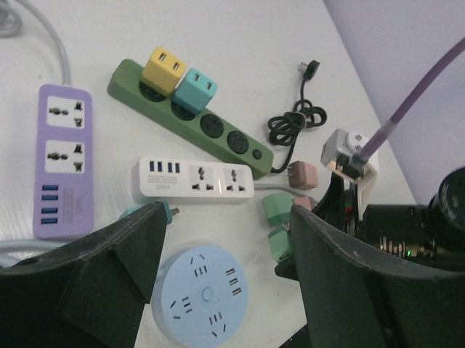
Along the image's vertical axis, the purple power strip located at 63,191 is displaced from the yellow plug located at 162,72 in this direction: down.
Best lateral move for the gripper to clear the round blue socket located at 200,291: right.
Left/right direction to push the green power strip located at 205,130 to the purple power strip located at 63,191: left.
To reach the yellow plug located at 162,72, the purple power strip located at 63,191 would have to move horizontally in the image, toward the right.
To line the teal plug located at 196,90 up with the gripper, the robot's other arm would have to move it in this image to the right.
